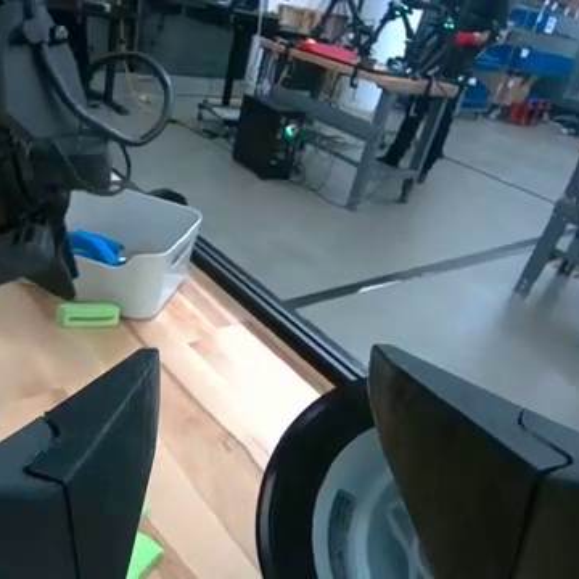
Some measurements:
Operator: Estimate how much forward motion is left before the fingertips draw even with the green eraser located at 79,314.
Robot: 36.7 centimeters
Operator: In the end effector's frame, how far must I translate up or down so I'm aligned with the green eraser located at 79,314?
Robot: down by 14.8 centimeters
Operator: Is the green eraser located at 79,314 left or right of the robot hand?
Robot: left
